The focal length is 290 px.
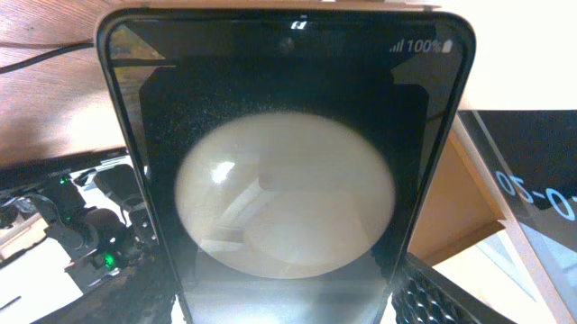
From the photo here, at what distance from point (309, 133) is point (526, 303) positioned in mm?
1630

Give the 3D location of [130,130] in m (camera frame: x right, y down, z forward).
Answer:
(-0.036, -0.007, 0.066)

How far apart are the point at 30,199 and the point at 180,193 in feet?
1.79

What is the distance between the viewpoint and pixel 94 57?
290mm

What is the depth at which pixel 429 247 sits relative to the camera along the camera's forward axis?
3.194 feet

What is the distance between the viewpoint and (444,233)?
97.4 cm

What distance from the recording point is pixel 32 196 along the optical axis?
1.512 ft

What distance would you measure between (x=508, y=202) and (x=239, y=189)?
3.920 feet

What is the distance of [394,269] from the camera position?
0.09m

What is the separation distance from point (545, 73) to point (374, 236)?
571 mm

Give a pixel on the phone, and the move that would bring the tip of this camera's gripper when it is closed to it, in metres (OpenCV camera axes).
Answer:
[288,180], offset (0.001, -0.029, -0.024)

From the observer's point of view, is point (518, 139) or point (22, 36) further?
point (518, 139)

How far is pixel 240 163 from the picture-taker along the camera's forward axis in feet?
0.23

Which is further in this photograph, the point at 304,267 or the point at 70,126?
the point at 70,126

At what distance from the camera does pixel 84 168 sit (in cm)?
54.0

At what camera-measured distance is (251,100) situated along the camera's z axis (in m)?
0.06

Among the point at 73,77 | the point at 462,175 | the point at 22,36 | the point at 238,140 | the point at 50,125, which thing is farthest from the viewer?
the point at 462,175

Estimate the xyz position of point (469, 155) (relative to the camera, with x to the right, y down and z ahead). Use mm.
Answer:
(599, -24, 965)
